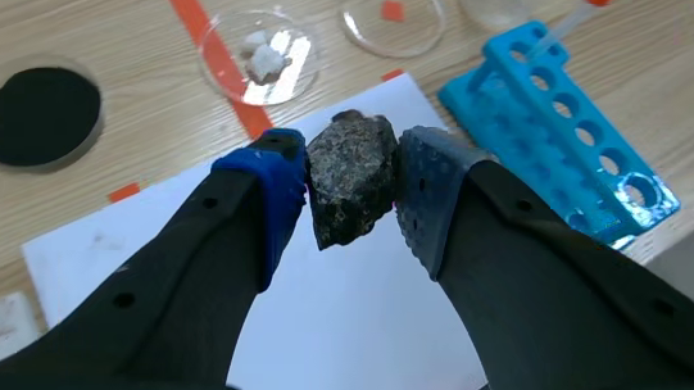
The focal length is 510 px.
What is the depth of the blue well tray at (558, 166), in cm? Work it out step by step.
True size ~ 14.3 cm
Opposite edges: (482, 50), (636, 235)
Apparent size = sqrt((636 - 482)**2 + (235 - 50)**2) = 241 px
Distance = focal length * true size / apparent size = 510 * 14.3 / 241 = 30.3 cm
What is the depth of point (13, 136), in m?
0.332
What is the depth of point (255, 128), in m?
0.361
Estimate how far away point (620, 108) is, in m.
0.415
